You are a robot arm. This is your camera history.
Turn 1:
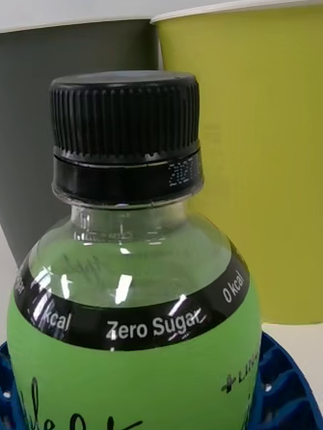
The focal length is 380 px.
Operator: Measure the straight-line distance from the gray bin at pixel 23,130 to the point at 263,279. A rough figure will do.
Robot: 8 in.
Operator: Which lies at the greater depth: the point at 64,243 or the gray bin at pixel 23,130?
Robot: The gray bin at pixel 23,130.
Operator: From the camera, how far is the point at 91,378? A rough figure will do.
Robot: 3 in.
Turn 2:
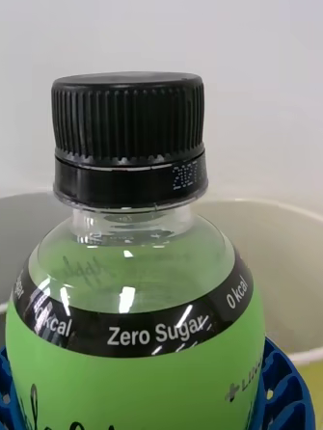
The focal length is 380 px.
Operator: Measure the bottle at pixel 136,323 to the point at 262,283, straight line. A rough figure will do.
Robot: 14 in.
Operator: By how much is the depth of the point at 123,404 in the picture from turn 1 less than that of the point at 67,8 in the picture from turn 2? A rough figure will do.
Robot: 10 in.
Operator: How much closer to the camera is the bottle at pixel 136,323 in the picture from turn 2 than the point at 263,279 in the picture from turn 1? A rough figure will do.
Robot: 8 in.
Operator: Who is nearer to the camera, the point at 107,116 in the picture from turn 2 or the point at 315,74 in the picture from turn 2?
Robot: The point at 107,116 in the picture from turn 2.
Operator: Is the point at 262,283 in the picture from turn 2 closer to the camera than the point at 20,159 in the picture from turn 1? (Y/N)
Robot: N.
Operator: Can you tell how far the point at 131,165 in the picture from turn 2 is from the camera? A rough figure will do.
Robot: 3 in.
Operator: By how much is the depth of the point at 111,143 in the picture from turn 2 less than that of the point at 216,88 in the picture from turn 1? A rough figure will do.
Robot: 6 in.
